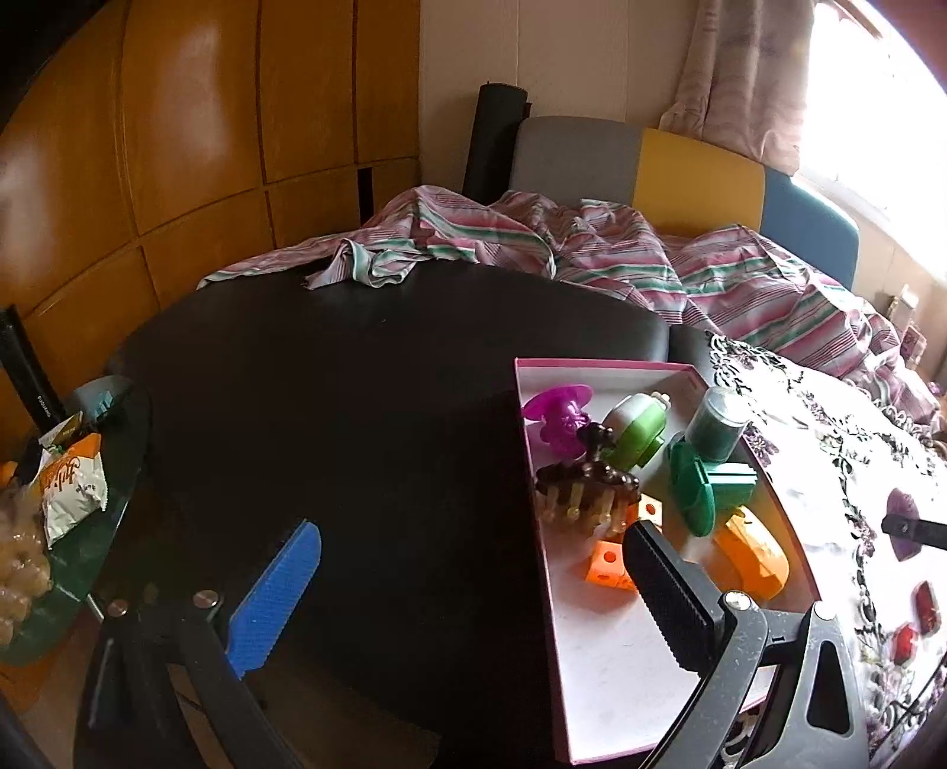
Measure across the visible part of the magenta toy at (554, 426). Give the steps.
True size ~ 4.8 cm
Edges: (552, 451), (558, 387)
Size in pixels = sqrt((558 - 552)**2 + (451 - 387)**2) = 64 px
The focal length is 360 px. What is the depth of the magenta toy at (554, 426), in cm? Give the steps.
Distance from the camera = focal length * true size / size in pixels = 360 * 4.8 / 64 = 27.0 cm
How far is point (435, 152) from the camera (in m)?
1.227
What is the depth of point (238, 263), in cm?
65.7
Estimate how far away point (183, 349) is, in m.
0.417
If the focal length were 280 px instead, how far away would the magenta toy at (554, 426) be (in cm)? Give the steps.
Distance from the camera = focal length * true size / size in pixels = 280 * 4.8 / 64 = 21.0 cm
